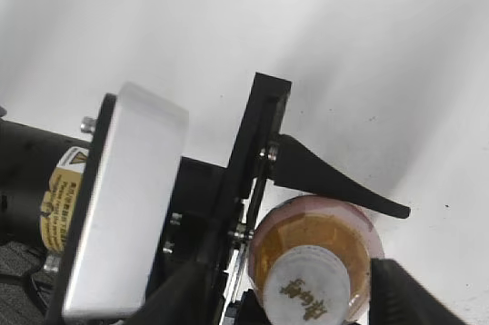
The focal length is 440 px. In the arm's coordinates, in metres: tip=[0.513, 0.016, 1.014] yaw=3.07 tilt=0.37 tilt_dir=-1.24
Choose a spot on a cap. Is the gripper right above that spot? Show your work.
Cap: pixel (309, 294)
Going straight down, the gripper lands at: (300, 268)
Offset right in the image ≈ 0.003 m
Offset up in the image ≈ -0.009 m
Image right, in the arm's axes = (cos(yaw), sin(yaw)) = (cos(3.07), sin(3.07)) = (-0.997, 0.072)
Image up, in the arm's axes = (-sin(yaw), cos(yaw)) = (-0.072, -0.997)
Move = offset right · image right + offset up · image up = 0.003 · (-0.997, 0.072) + (-0.009) · (-0.072, -0.997) = (-0.002, 0.009) m
Goal = tip + move = (0.513, 0.016) + (-0.002, 0.009) = (0.511, 0.025) m
Length of the move = √((-0.002)² + 0.009²) = 0.009 m
Lined up (within 0.02 m)? 0.009 < 0.02, so yes
